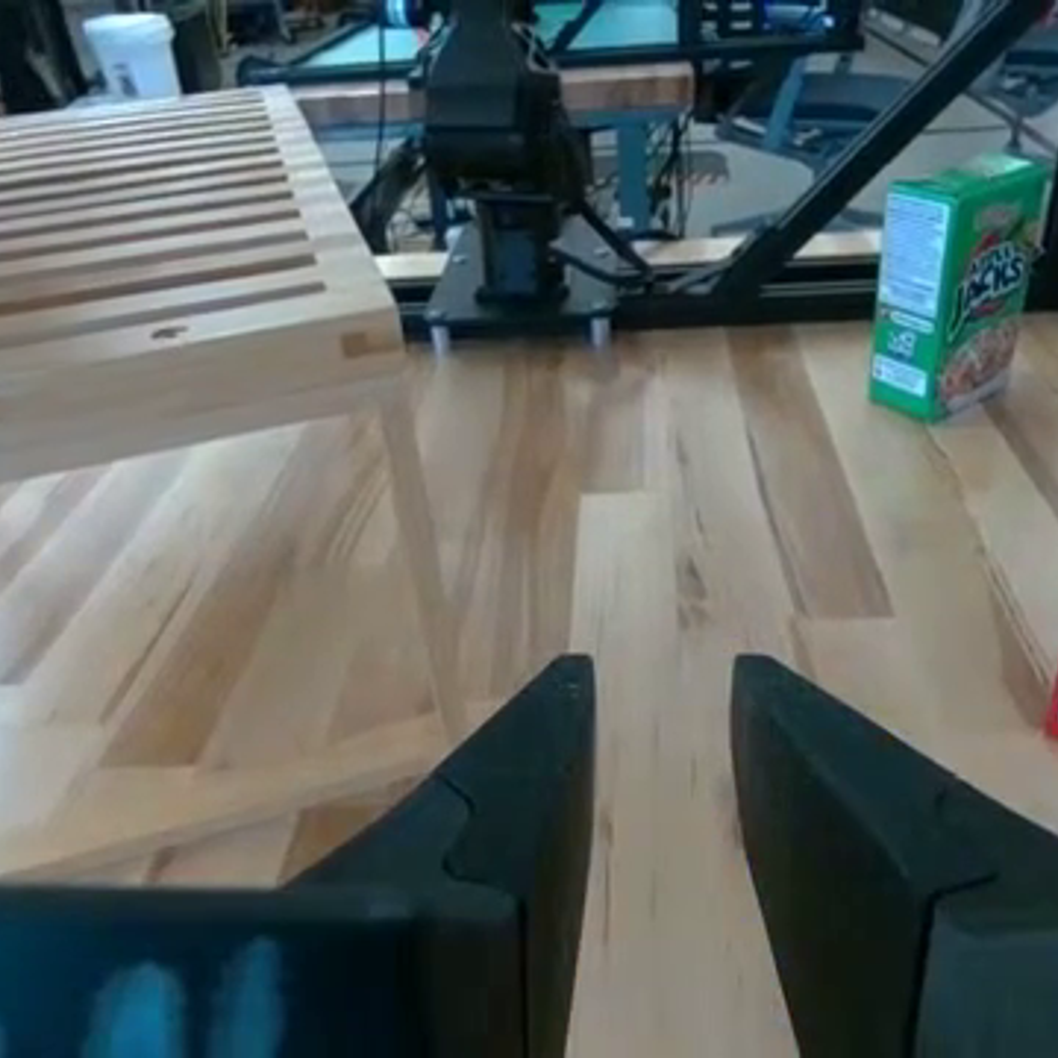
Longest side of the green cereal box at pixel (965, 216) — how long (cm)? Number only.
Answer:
12.8
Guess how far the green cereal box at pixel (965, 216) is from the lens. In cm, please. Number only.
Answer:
44.9
